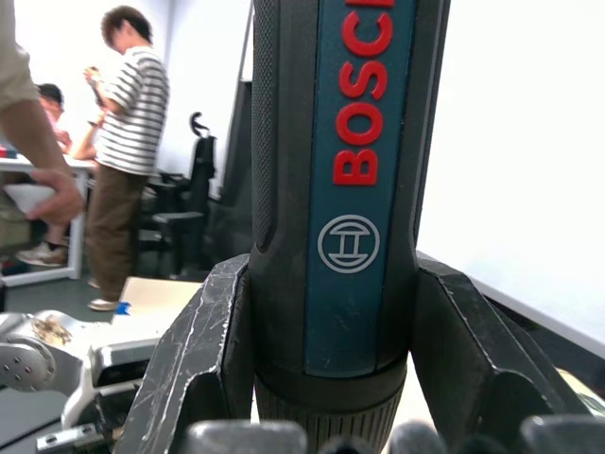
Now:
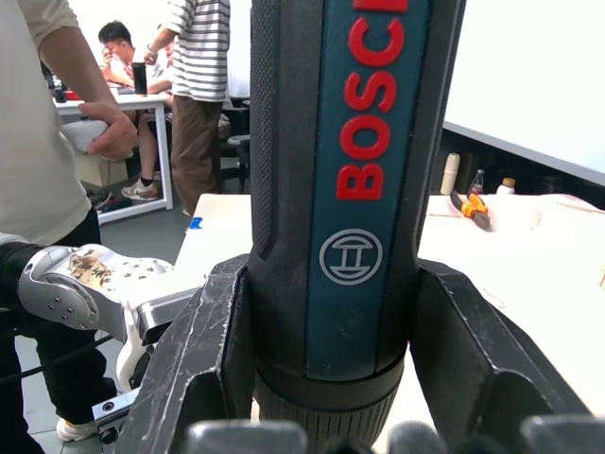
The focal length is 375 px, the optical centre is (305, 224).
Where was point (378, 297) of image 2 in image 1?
on the gripper
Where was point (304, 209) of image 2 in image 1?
moved
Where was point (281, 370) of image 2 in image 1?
on the gripper
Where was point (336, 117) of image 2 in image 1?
moved
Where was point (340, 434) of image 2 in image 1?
on the gripper
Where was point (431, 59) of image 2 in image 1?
on the gripper
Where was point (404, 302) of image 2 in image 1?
on the gripper
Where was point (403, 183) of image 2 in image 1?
on the gripper
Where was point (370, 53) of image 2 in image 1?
on the gripper
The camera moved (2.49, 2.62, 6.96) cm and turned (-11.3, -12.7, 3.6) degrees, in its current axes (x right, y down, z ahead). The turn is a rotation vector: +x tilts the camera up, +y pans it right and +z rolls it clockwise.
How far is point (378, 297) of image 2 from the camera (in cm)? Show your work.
In image 1: it moves with the camera, so can't triangulate
Estimated depth: about 7.5 cm
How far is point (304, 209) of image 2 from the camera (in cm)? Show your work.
In image 1: it moved, so can't triangulate
Estimated depth: about 6.6 cm
